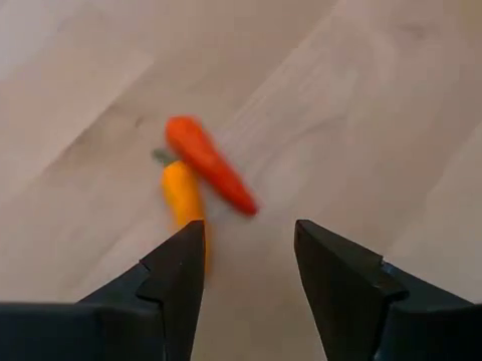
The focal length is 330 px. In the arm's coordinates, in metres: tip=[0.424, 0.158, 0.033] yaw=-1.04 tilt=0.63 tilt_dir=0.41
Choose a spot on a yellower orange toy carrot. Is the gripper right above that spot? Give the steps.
Yellower orange toy carrot: pixel (183, 201)
Spot straight below the gripper: (238, 247)
Gap right in the picture ≈ -0.024 m
Gap up in the picture ≈ 0.019 m
Picture right, in the arm's axes = (cos(yaw), sin(yaw)) = (cos(-1.04), sin(-1.04)) = (0.506, -0.862)
Picture up, in the arm's axes = (-sin(yaw), cos(yaw)) = (0.862, 0.506)
Move = gap right · picture right + gap up · picture up = -0.024 · (0.506, -0.862) + 0.019 · (0.862, 0.506) = (0.004, 0.030) m
Goal = tip + move = (0.424, 0.158) + (0.004, 0.030) = (0.428, 0.188) m
Distance to move = √(0.004² + 0.030²) = 0.030 m
Lined up (within 0.02 m)? 0.030 ≥ 0.02, so no
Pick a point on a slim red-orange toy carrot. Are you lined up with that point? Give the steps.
Slim red-orange toy carrot: pixel (209, 164)
Spot straight below the gripper: (238, 247)
Gap right in the picture ≈ -0.013 m
Gap up in the picture ≈ 0.033 m
Picture right, in the arm's axes = (cos(yaw), sin(yaw)) = (cos(-1.04), sin(-1.04)) = (0.506, -0.862)
Picture up, in the arm's axes = (-sin(yaw), cos(yaw)) = (0.862, 0.506)
Move = gap right · picture right + gap up · picture up = -0.013 · (0.506, -0.862) + 0.033 · (0.862, 0.506) = (0.022, 0.028) m
Goal = tip + move = (0.424, 0.158) + (0.022, 0.028) = (0.446, 0.186) m
Distance to move = √(0.022² + 0.028²) = 0.036 m
Lined up (within 0.02 m)? 0.036 ≥ 0.02, so no
